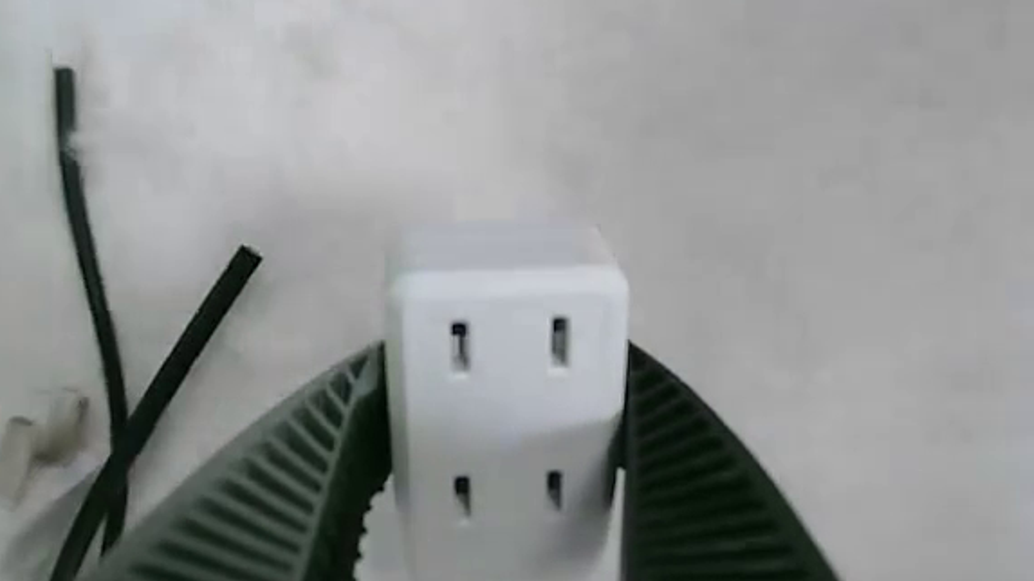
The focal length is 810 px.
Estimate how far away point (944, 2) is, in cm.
15.1
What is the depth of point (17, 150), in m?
0.163
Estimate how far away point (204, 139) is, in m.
0.160
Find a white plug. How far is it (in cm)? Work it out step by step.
Position in the image: (506, 313)
Endpoints: (390, 413), (619, 413)
Size in the image = 619 - 390 = 229 px
True size ≈ 3.1 cm
Distance = focal length · true size / size in the image = 810 · 3.1 / 229 = 11.0 cm
